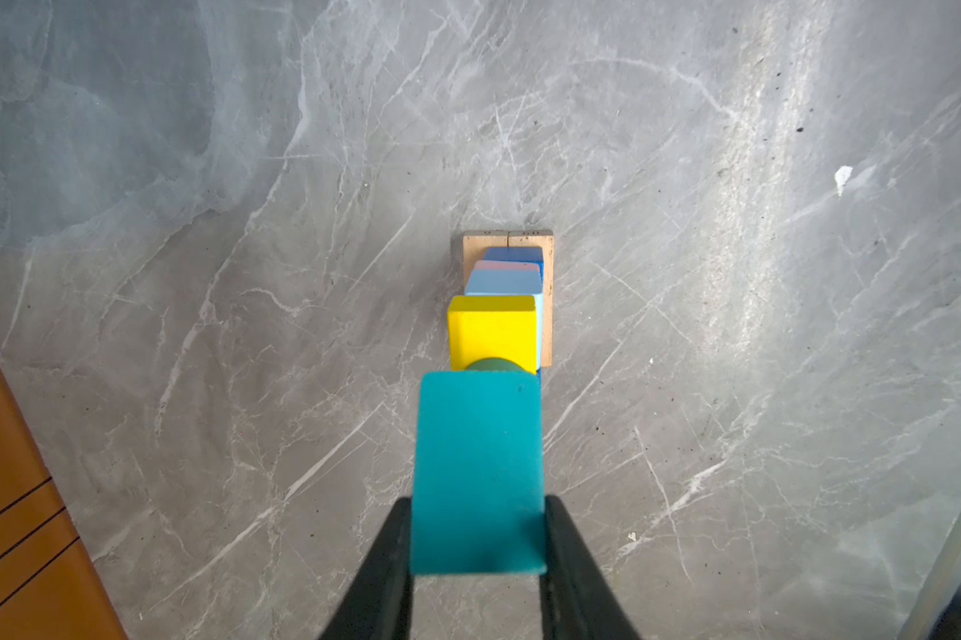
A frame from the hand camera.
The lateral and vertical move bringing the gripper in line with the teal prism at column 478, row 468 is 1 mm to the right and 17 mm up.
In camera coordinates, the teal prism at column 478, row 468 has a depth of 87 mm.
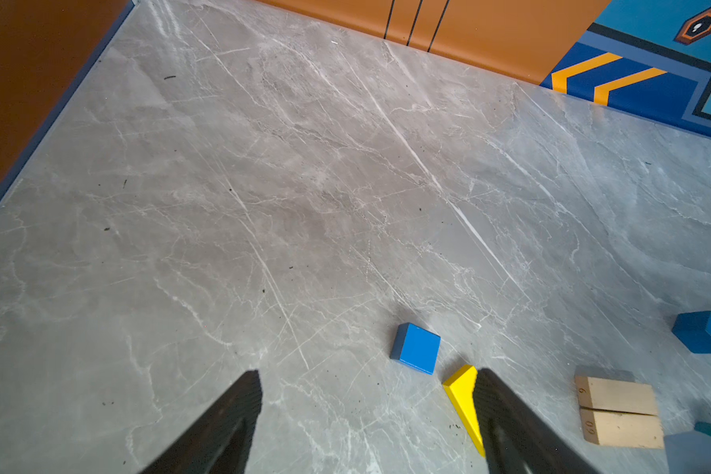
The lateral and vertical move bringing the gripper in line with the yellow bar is 80 mm to the right and 130 mm down.
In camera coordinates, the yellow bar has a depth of 227 mm.
